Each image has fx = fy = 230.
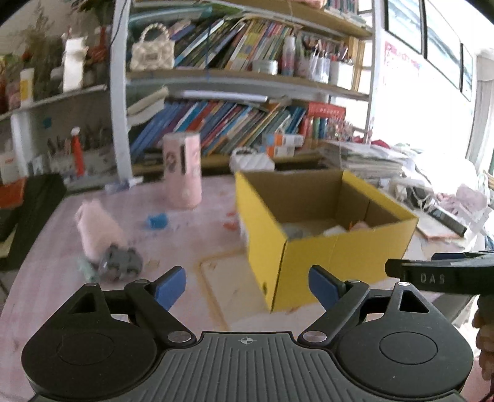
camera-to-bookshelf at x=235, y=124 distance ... 29 inches.
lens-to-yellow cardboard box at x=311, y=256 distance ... 9 inches.
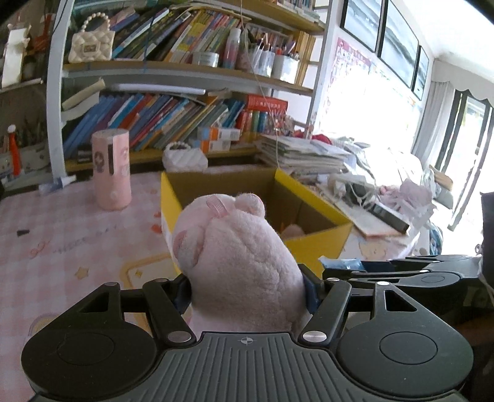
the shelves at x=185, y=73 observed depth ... 25 inches.
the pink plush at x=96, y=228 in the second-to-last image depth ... 12 inches.
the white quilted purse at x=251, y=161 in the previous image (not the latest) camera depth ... 27 inches.
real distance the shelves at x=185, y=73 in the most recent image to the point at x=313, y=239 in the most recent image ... 26 inches.
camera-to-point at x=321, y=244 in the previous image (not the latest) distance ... 9 inches.
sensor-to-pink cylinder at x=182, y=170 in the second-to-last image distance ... 18 inches.
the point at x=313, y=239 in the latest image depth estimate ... 11 inches.
